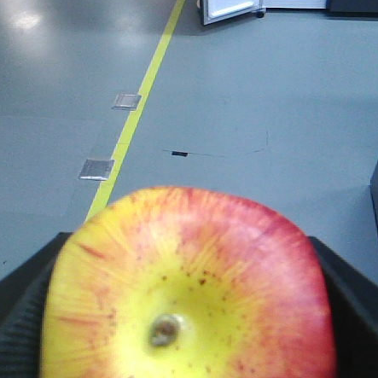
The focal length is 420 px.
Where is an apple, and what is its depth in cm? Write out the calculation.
Location: (199, 251)
Endpoints: (50, 282), (324, 282)
Apparent size = 324 − 50 = 274 px
True size ≈ 6.0 cm
Depth = focal length × true size / apparent size = 420 × 6.0 / 274 = 9.2 cm
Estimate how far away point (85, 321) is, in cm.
8.6
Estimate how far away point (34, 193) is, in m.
1.631
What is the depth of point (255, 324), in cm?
8.7
